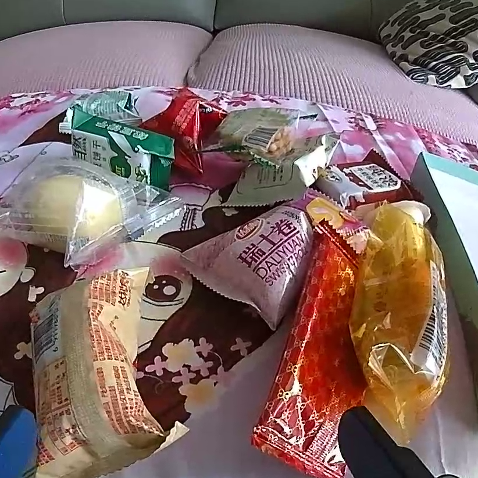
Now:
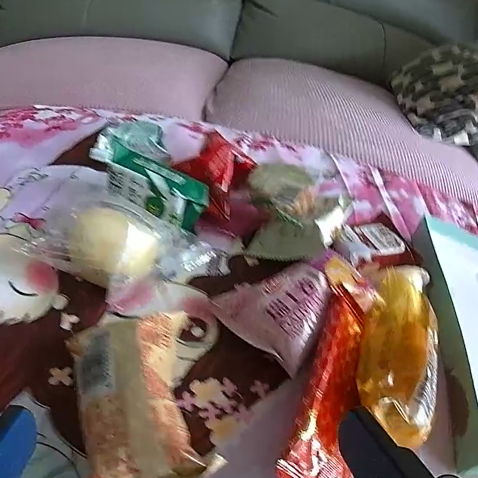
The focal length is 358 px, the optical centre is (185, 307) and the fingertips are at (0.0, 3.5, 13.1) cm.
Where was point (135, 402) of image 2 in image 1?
[80, 364]
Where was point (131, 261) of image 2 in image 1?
[88, 222]
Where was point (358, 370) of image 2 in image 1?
[352, 317]
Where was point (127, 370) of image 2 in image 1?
[73, 331]
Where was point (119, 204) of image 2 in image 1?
[79, 167]
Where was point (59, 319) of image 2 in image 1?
[27, 292]
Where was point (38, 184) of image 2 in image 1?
[9, 165]
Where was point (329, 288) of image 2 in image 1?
[312, 228]
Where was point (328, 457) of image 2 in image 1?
[321, 421]
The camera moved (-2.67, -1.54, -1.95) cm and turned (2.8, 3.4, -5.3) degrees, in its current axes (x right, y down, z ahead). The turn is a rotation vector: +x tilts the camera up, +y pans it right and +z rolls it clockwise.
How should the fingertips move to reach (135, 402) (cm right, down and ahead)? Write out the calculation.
Match in image 1: (80, 364)
Lens distortion: small
Corrected for the turn = (80, 364) rotated by (-2.8, -3.4, 5.3) degrees = (50, 372)
Disparity in x = 50 - 135 = -85 px
Pixels from centre = 50 - 185 = -135 px
Depth = (focal length * move right - pixels from centre * move ahead) / disparity = (358 * (-2.67) - (-135) * (-1.95)) / (-85) = (-955.86 - 263.25) / (-85) = -1219.11 / (-85) = 14.3 cm
Right of the camera = (x - centre x) * depth / focal length = (135 - 185) * 14.3 / 358 = -2.0 cm
Down from the camera = (y - centre y) * depth / focal length = (402 - 307) * 14.3 / 358 = 3.8 cm
From the fingertips = (right, down, depth) - fingertips = (-2.0, 3.8, 14.3) - (0.0, 3.5, 13.1) = (-2.0, 0.3, 1.2) cm
Between the fingers? maybe
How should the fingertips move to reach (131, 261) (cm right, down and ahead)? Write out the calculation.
Match in image 1: (88, 222)
Lens distortion: small
Corrected for the turn = (88, 222) rotated by (-2.8, -3.4, 5.3) degrees = (74, 229)
Disparity in x = 74 - 131 = -57 px
Pixels from centre = 74 - 185 = -111 px
Depth = (focal length * move right - pixels from centre * move ahead) / disparity = (358 * (-2.67) - (-111) * (-1.95)) / (-57) = (-955.86 - 216.45) / (-57) = -1172.31 / (-57) = 20.6 cm
Right of the camera = (x - centre x) * depth / focal length = (131 - 185) * 20.6 / 358 = -3.1 cm
Down from the camera = (y - centre y) * depth / focal length = (261 - 307) * 20.6 / 358 = -2.6 cm
From the fingertips = (right, down, depth) - fingertips = (-3.1, -2.6, 20.6) - (0.0, 3.5, 13.1) = (-3.1, -6.1, 7.5) cm
Between the fingers? no
